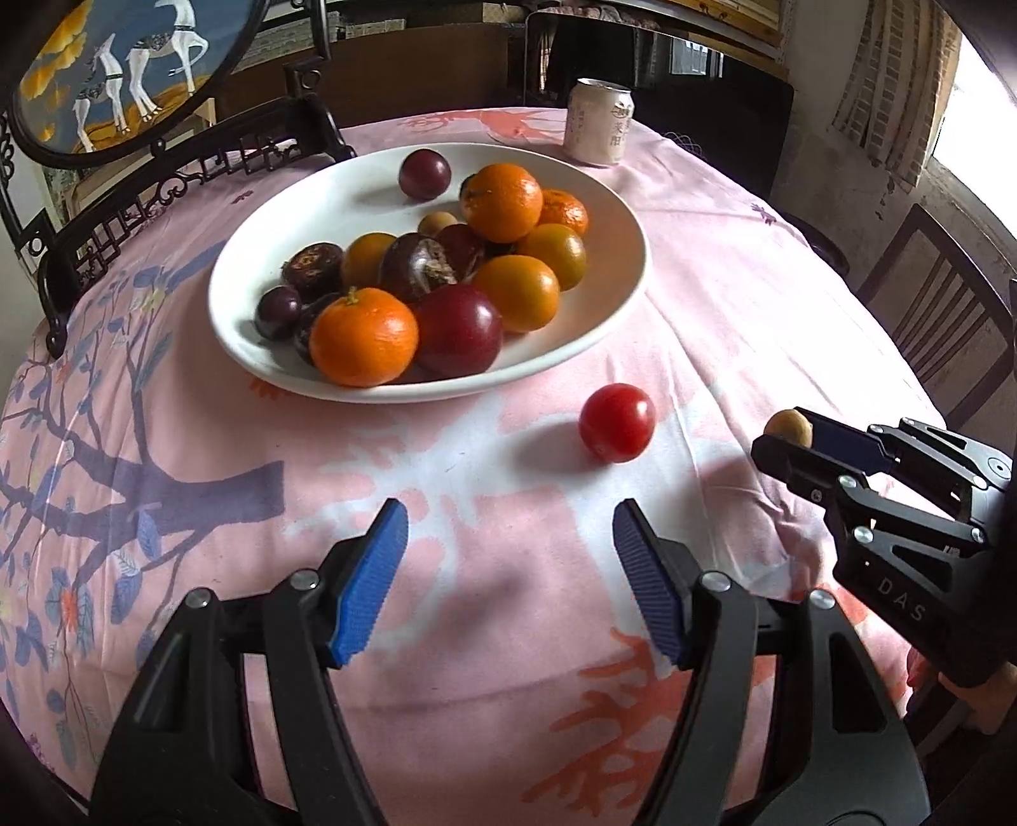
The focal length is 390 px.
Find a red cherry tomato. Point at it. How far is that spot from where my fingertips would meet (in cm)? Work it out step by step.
Where the fingertips would meet: pixel (508, 505), depth ≈ 13.1 cm
Red cherry tomato: pixel (620, 417), depth ≈ 14.2 cm
Ahead = object depth - fingertip depth = 14.2 - 13.1 = 1.1 cm
Right of the fingertips ≈ 4.2 cm
Down from the fingertips ≈ -3.0 cm
Straight-line distance = √(ahead² + right² + down²) = √(1.1² + 4.2² + (-3.0)²) = 5.3 cm
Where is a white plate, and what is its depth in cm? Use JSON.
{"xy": [351, 199], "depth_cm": 24.9}
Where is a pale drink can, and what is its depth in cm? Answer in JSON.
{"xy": [602, 107], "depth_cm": 28.3}
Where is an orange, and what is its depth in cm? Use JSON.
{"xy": [365, 337], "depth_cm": 11.8}
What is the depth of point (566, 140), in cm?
33.4
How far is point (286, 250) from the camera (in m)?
0.216
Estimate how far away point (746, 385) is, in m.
0.183
